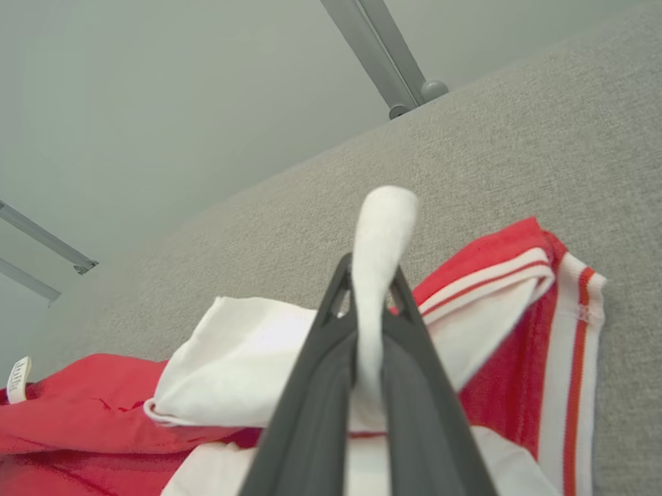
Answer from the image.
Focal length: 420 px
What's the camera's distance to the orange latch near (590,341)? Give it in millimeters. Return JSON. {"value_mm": null}
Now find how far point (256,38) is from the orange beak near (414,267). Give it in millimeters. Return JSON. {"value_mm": null}
What's the 3D distance point (194,41) to point (411,23)? Give it in millimeters. Return JSON. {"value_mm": 333}
Find a metal post and give the pixel. Return JSON. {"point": [362, 23]}
